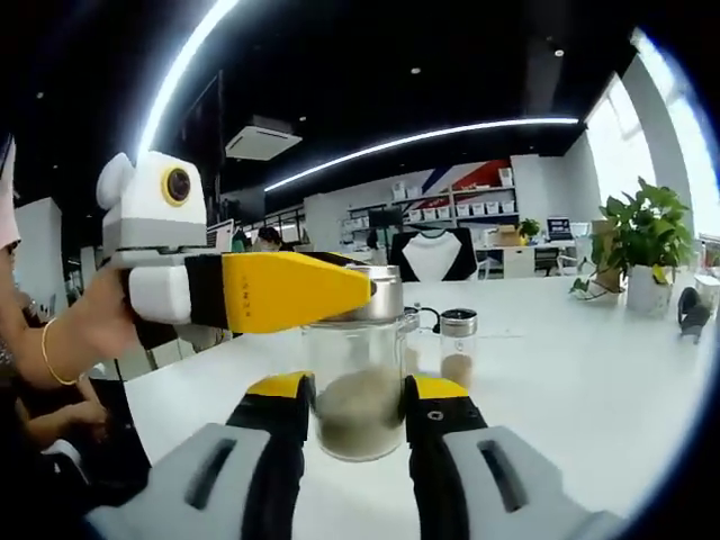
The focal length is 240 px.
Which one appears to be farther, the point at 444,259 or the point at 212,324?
the point at 444,259

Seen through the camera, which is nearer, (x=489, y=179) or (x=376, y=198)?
(x=489, y=179)

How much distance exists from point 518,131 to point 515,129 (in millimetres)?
78

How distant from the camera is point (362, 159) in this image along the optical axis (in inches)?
203.16

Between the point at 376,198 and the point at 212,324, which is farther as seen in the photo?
the point at 376,198

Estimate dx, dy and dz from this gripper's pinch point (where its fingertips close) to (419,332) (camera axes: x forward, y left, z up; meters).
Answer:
(0.425, -0.141, -0.101)

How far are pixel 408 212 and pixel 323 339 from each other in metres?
5.511

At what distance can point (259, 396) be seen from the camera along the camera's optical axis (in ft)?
0.269

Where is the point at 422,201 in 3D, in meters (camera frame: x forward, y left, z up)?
(5.103, -1.489, 1.524)

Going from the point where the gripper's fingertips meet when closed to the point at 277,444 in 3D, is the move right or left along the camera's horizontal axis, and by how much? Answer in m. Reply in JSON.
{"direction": "left", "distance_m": 0.036}

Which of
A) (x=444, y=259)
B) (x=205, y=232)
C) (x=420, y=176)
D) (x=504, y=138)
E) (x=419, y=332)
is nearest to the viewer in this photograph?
(x=205, y=232)

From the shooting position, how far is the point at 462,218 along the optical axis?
14.891ft

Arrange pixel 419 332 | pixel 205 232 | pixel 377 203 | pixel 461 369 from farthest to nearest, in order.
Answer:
pixel 377 203 > pixel 419 332 > pixel 461 369 > pixel 205 232

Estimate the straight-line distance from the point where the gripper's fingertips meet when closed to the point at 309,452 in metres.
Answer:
0.201

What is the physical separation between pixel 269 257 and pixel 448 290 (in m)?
0.930

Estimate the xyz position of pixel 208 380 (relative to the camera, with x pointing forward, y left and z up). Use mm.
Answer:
(379, 307, -232)

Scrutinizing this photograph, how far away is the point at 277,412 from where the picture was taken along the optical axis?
7.3cm

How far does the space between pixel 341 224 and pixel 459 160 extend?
326.0 cm

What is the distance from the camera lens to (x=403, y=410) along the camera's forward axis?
9.5cm

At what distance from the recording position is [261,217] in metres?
1.894

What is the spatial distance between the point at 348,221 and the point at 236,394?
566.4cm

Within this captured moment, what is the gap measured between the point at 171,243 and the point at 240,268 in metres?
0.095

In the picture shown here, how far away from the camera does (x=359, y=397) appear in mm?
85

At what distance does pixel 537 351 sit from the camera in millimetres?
338

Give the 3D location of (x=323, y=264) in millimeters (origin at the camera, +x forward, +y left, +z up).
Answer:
(74, 10, 1)

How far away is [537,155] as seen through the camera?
3.456 meters

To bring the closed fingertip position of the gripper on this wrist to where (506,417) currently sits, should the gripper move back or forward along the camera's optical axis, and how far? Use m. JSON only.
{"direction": "forward", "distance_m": 0.087}
